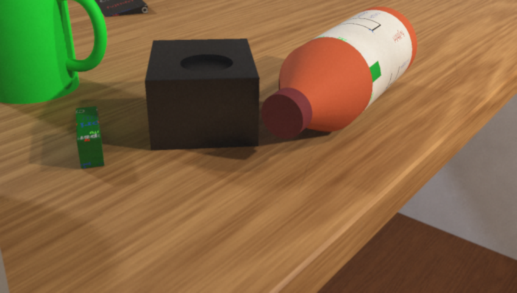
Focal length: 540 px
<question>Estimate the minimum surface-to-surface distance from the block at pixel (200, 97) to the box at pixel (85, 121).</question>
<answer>Approximately 0.031 m</answer>
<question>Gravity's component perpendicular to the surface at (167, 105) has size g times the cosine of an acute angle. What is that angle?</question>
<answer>Approximately 90°</answer>
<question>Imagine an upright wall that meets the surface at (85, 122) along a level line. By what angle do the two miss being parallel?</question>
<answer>Approximately 90°</answer>
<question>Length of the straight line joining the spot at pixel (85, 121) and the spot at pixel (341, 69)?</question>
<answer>Approximately 0.173 m</answer>
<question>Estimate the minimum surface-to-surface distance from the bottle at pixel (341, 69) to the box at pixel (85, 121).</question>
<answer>Approximately 0.102 m</answer>
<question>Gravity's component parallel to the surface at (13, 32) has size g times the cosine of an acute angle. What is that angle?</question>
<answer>Approximately 0°</answer>
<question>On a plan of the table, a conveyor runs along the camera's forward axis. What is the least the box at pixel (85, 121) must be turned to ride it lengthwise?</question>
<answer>Approximately 18°</answer>
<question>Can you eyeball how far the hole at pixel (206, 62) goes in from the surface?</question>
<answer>Approximately 0.004 m</answer>
